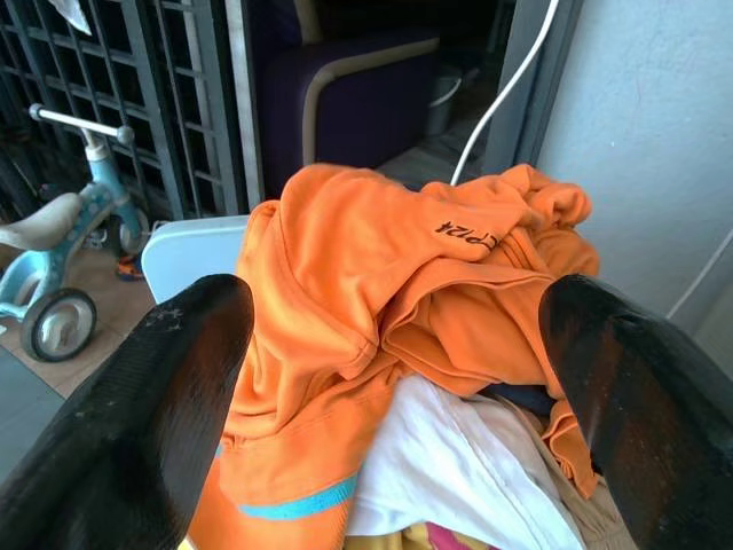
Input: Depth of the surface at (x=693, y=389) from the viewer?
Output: Approx. 0.062 meters.
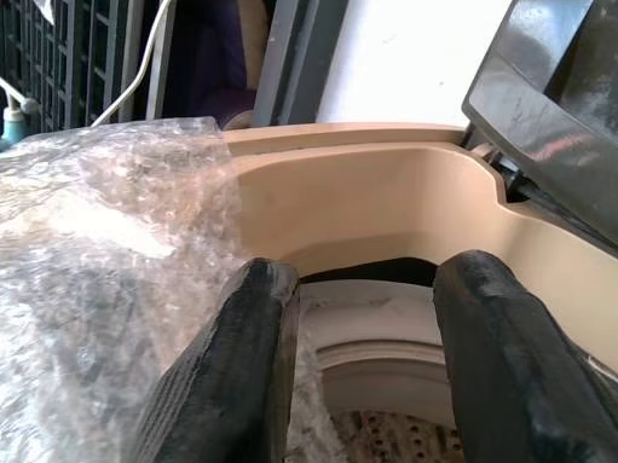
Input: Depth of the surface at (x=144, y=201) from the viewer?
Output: Approx. 0.190 meters.
